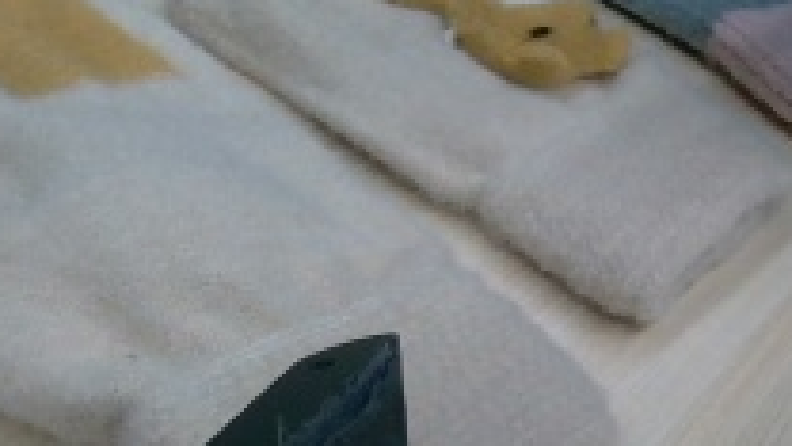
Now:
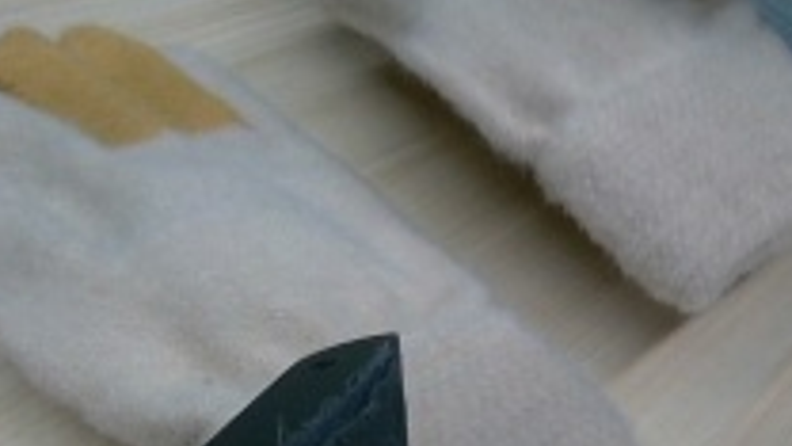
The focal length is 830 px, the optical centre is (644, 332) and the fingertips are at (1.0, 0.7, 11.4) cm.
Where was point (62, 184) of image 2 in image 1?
out of view
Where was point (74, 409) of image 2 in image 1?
out of view
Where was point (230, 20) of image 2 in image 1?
out of view
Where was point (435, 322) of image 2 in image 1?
[390, 286]
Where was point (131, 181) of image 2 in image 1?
[44, 135]
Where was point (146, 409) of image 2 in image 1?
[60, 390]
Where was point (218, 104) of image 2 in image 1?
[146, 52]
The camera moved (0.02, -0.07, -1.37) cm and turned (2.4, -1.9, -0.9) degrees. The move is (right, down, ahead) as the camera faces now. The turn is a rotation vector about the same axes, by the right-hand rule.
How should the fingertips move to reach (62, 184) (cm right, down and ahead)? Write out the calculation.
In image 1: out of view, so can't triangulate
Depth ≈ 18.5 cm
Right of the camera = (x - centre x) · depth / focal length = (62 - 644) · 18.5 / 830 = -13.0 cm
Down from the camera = (y - centre y) · depth / focal length = (184 - 332) · 18.5 / 830 = -3.3 cm
Offset = (right, down, depth) - fingertips = (-13.0, -3.3, 18.5) - (1.0, 0.7, 11.4) = (-14.0, -4.0, 7.1) cm
Is that point where the fingertips would close? no
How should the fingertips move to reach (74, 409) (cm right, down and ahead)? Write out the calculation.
In image 1: out of view, so can't triangulate
Depth ≈ 15.0 cm
Right of the camera = (x - centre x) · depth / focal length = (74 - 644) · 15.0 / 830 = -10.3 cm
Down from the camera = (y - centre y) · depth / focal length = (409 - 332) · 15.0 / 830 = 1.4 cm
Offset = (right, down, depth) - fingertips = (-10.3, 1.4, 15.0) - (1.0, 0.7, 11.4) = (-11.3, 0.7, 3.6) cm
Is that point where the fingertips would close? no
